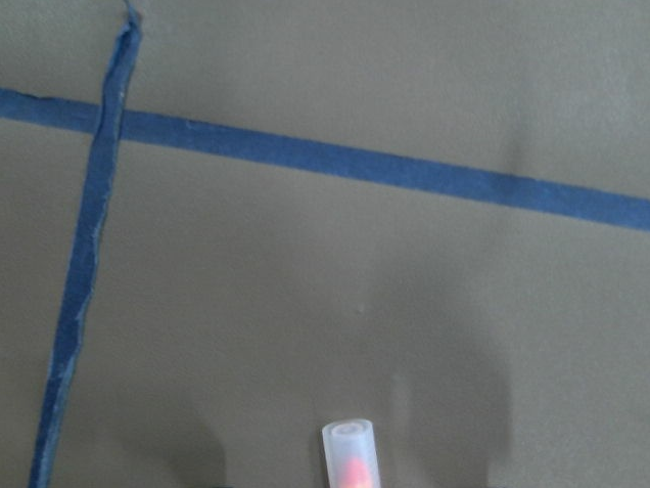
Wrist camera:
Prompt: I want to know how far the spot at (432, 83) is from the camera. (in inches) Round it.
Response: 6 in.

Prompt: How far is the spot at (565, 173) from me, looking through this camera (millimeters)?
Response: 154 mm.

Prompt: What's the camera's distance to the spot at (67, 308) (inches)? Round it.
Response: 6 in.

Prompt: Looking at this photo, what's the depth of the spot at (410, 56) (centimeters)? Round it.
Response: 16 cm.

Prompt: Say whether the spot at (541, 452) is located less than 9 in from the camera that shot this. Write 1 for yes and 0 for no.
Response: 1

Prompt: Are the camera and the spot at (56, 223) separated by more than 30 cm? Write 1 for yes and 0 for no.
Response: 0

